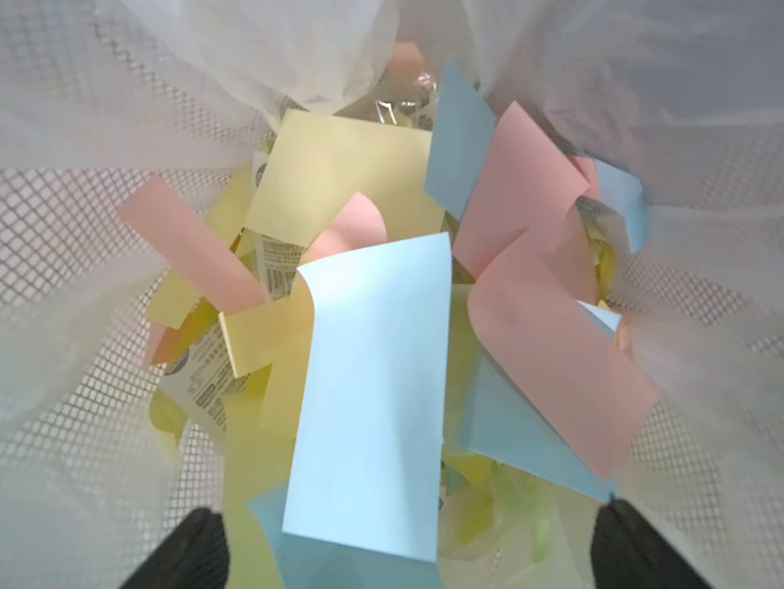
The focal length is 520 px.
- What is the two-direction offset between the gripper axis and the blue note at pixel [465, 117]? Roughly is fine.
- 2 cm to the right / 4 cm up
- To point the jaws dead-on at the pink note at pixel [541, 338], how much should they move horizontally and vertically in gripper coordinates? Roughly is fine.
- 5 cm to the right / 3 cm down
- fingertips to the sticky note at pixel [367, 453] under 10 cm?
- Yes
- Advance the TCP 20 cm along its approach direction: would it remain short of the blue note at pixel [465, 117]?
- No
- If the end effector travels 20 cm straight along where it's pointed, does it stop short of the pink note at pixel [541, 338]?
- No
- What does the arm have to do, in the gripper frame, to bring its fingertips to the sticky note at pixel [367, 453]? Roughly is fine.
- 1 cm to the left / 2 cm down / 4 cm forward
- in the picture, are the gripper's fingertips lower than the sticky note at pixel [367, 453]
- Yes
